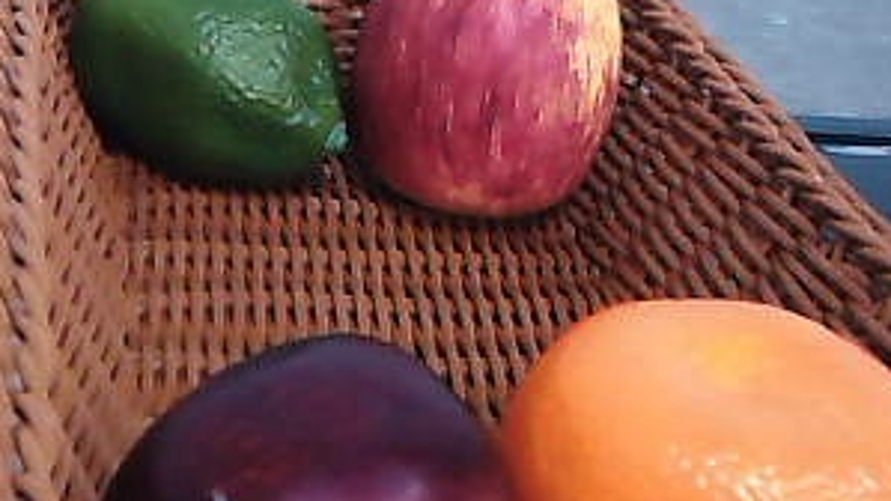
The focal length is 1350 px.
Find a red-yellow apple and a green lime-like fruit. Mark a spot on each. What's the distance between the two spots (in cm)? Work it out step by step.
Red-yellow apple: at (487, 84), depth ≈ 33.6 cm
Green lime-like fruit: at (207, 67), depth ≈ 34.5 cm
Offset across the image ≈ 7.0 cm
Depth offset = 34.5 − 33.6 = 0.9 cm
Total distance = √(offset across the image² + depth offset²) = √(7.0² + 0.9²) = 7.1 cm
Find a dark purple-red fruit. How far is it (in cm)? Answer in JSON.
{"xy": [323, 493], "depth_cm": 20.0}
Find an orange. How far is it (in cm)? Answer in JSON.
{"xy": [725, 487], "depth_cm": 21.5}
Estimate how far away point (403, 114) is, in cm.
34.8
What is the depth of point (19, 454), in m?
0.204
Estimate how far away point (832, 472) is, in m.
0.216
